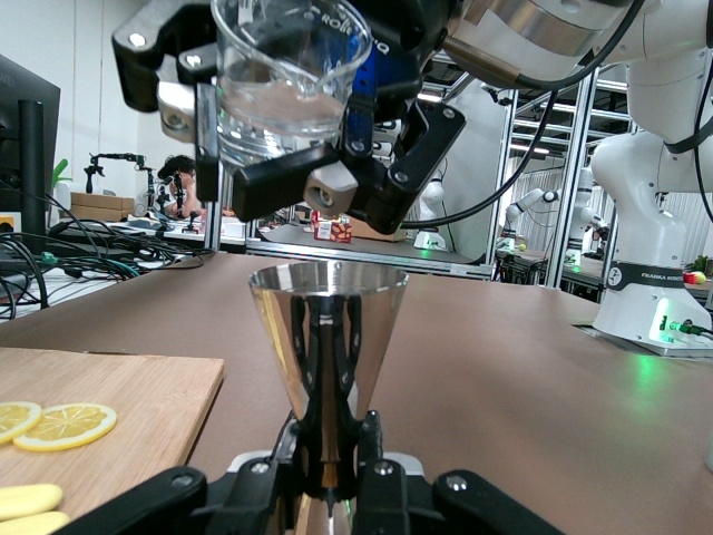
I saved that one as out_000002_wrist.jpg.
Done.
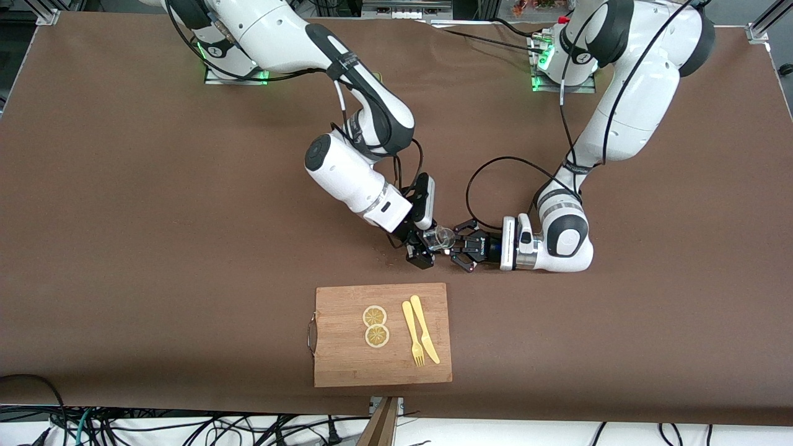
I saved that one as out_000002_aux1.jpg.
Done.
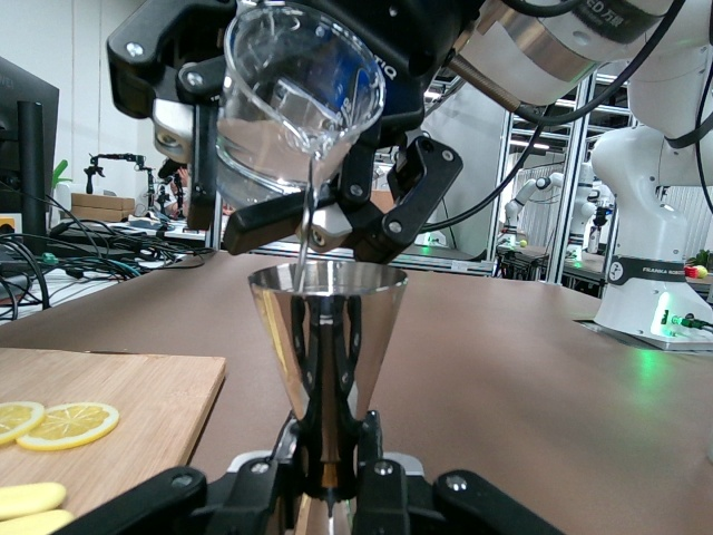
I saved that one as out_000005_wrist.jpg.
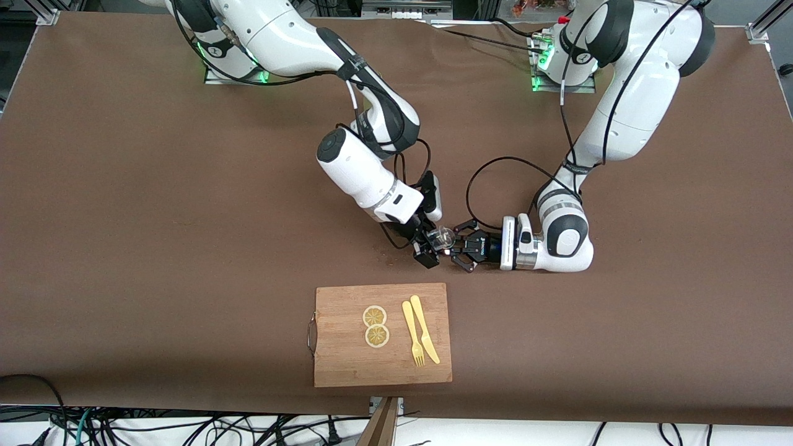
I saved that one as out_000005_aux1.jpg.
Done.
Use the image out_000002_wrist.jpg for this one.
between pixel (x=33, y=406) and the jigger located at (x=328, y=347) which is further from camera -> pixel (x=33, y=406)
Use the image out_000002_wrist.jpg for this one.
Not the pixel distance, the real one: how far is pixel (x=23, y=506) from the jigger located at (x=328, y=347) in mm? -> 209
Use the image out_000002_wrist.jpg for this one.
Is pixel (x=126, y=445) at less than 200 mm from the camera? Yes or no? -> no
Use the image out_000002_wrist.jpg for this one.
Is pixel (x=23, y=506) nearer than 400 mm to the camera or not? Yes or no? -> yes
